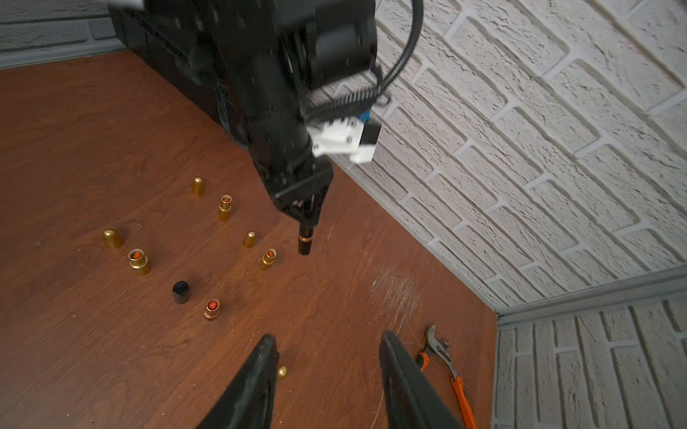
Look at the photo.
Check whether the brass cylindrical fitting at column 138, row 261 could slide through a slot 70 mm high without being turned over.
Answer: yes
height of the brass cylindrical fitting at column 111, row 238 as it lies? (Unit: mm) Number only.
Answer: 35
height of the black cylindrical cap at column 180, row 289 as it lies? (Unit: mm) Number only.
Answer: 43
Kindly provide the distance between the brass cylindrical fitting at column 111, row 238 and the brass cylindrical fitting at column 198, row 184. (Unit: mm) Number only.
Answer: 146
